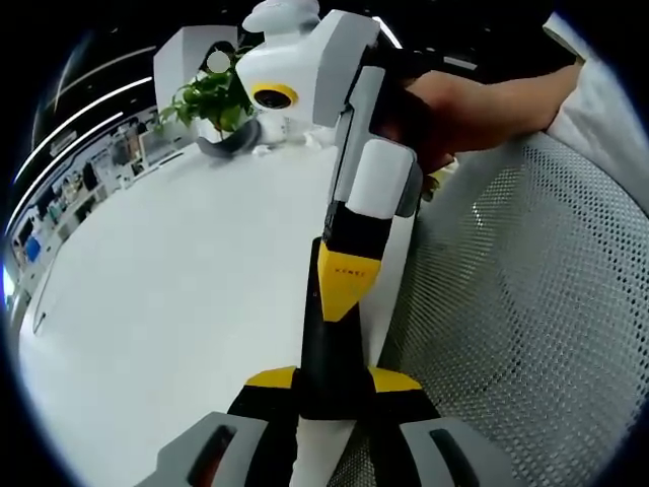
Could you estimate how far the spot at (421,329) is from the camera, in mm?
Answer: 151 mm.
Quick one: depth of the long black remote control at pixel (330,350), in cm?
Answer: 10.4 cm.
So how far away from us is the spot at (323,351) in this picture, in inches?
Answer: 4.1 in.
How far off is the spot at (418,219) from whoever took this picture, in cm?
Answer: 23.8 cm.
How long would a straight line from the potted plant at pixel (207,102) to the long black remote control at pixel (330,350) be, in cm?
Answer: 62.9 cm.
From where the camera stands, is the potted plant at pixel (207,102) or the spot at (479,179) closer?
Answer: The spot at (479,179).
